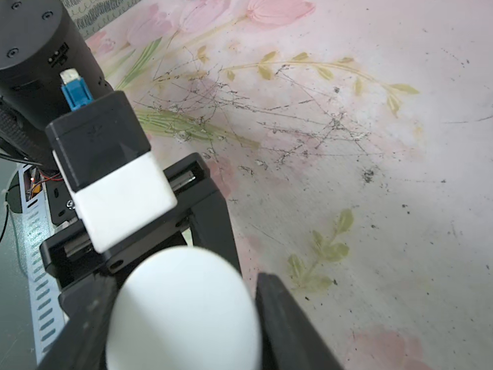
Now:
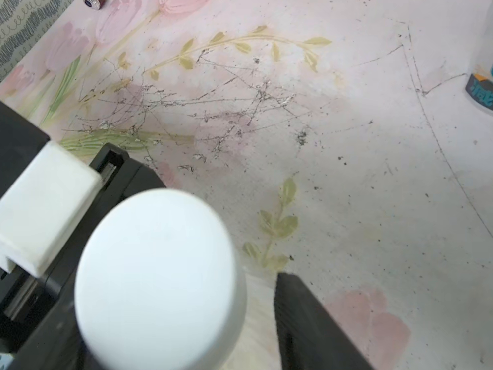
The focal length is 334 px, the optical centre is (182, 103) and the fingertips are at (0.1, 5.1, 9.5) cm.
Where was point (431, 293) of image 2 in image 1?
[471, 358]
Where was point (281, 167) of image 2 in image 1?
[341, 196]
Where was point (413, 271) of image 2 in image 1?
[457, 332]
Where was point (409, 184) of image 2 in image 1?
[471, 251]
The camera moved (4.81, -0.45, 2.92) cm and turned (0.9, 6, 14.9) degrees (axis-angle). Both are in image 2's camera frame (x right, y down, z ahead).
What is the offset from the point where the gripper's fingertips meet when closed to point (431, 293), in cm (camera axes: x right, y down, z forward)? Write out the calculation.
In image 1: (471, 358)
Lens distortion: small, but non-square pixels can throw off triangulation
Depth ≈ 24.0 cm
Right of the camera ≈ 18.0 cm
Down from the camera ≈ 12.8 cm
Offset = (right, down, depth) - fingertips = (18.0, 12.8, 24.0) - (0.1, 5.1, 9.5) = (17.9, 7.7, 14.5) cm
Would the fingertips close on that exact spot? no
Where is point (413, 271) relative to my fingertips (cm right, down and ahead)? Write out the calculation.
In image 1: (457, 332)
Lens distortion: small, but non-square pixels can throw off triangulation
Depth ≈ 25.0 cm
Right of the camera ≈ 17.4 cm
Down from the camera ≈ 11.7 cm
Offset = (right, down, depth) - fingertips = (17.4, 11.7, 25.0) - (0.1, 5.1, 9.5) = (17.3, 6.6, 15.5) cm
Would the fingertips close on that exact spot? no
